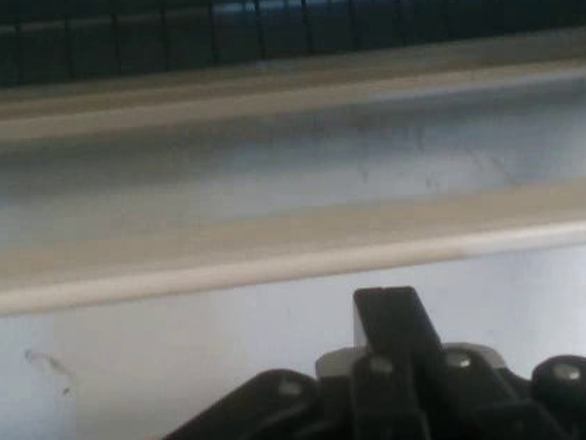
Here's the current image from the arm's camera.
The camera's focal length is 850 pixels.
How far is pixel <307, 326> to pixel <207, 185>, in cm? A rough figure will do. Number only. 9
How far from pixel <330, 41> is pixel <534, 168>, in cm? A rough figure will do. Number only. 12
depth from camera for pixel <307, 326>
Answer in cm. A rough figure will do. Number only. 41
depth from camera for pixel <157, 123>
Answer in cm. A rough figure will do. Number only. 42
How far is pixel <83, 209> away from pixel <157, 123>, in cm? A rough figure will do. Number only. 6
